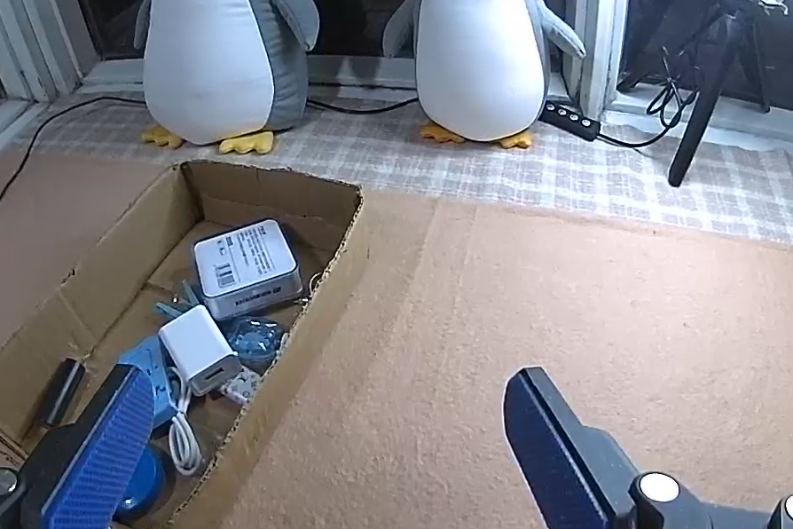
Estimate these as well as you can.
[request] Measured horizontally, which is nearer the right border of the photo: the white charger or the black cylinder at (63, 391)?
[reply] The white charger
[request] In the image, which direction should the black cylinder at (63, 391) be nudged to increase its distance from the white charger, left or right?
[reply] Left
